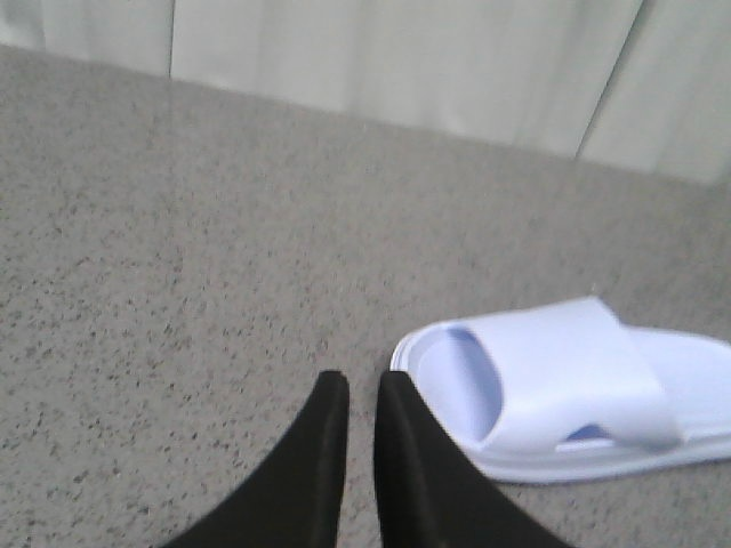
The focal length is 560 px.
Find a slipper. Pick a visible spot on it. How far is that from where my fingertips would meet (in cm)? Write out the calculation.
Where the fingertips would meet: at (364, 411), depth ~ 11.6 cm
Slipper: at (556, 393), depth ~ 26.8 cm
Ahead = object depth - fingertip depth = 26.8 - 11.6 = 15.2 cm
Right of the fingertips ~ 9.1 cm
Down from the fingertips ~ 3.4 cm
Straight-line distance = sqrt(ahead**2 + right**2 + down**2) = sqrt(15.2**2 + 9.1**2 + 3.4**2) = 18.0 cm
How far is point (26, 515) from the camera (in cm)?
22.3
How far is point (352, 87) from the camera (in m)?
0.575
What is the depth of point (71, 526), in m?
0.223
